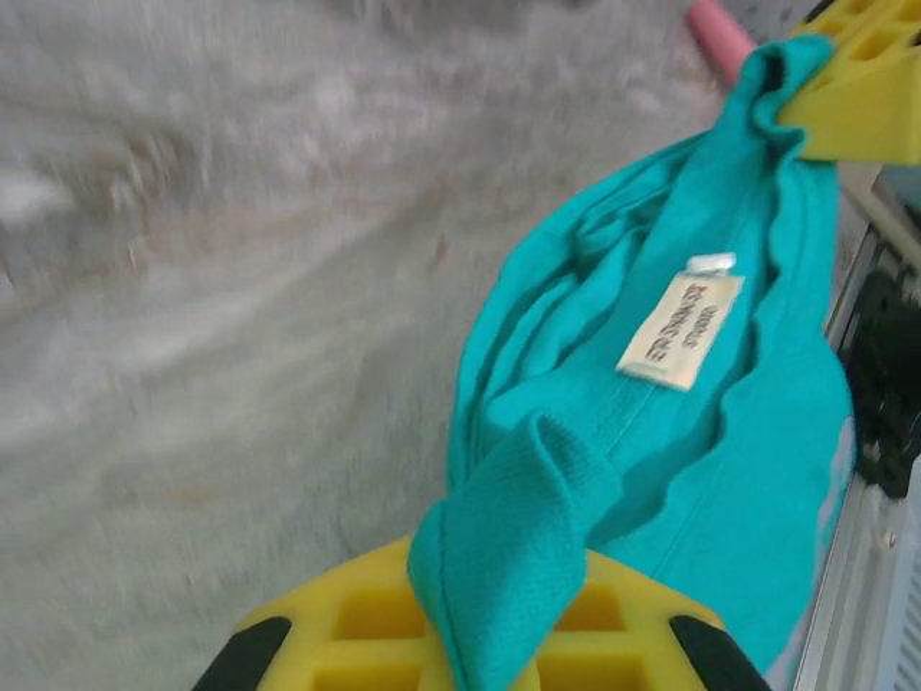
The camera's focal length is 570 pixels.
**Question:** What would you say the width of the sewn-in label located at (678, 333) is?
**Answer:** approximately 0.015 m

